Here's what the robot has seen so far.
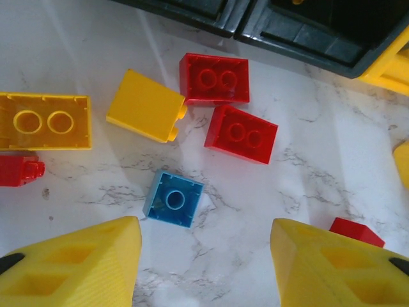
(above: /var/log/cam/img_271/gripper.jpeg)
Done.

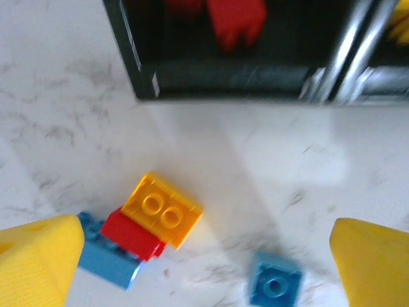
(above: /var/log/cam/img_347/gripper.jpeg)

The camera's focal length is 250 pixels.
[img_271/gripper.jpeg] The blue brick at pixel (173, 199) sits 16.9 cm from the camera.
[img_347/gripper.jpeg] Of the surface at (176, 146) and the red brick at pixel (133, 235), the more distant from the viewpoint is the surface at (176, 146).
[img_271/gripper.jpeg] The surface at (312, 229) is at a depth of 8.0 cm.
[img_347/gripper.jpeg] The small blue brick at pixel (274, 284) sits 17.1 cm from the camera.
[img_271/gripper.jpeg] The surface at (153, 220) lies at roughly 18.3 cm from the camera.
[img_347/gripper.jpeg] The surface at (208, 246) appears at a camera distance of 19.2 cm.
